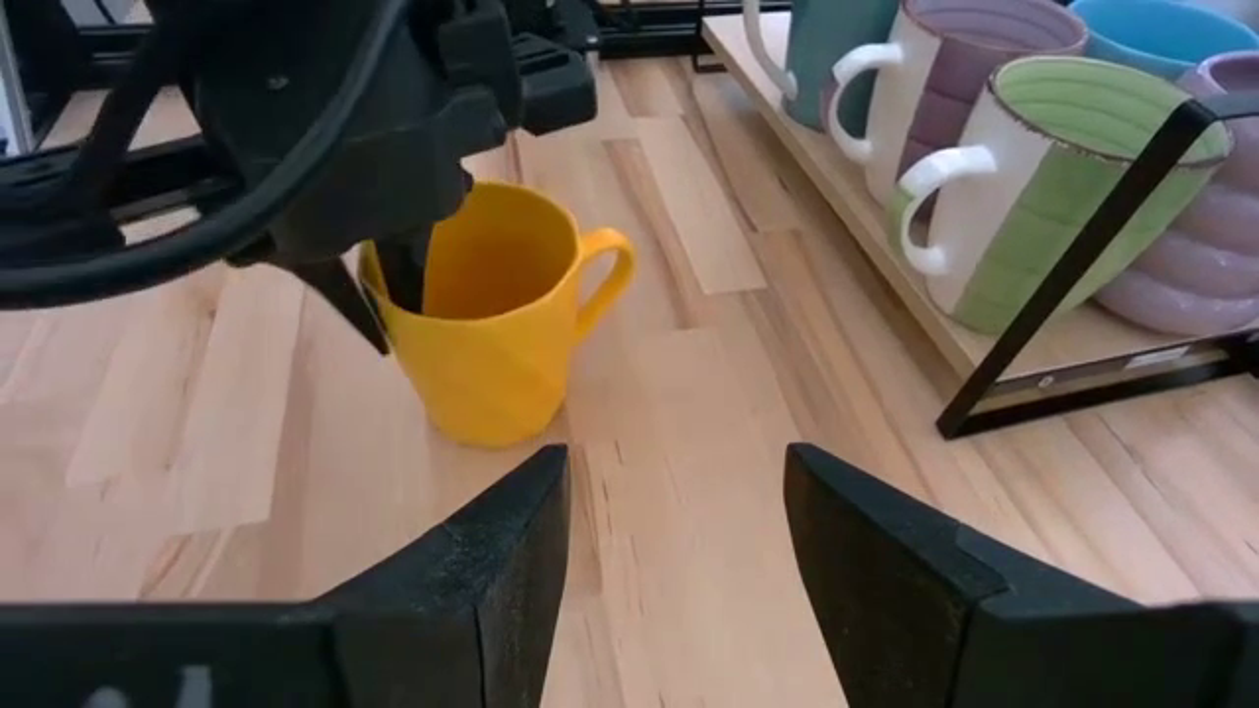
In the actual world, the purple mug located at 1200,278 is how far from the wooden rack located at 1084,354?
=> 5.4 cm
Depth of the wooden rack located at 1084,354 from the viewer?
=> 30.4 cm
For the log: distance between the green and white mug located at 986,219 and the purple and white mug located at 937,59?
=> 8.8 cm
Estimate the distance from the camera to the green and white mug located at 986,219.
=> 26.3 cm
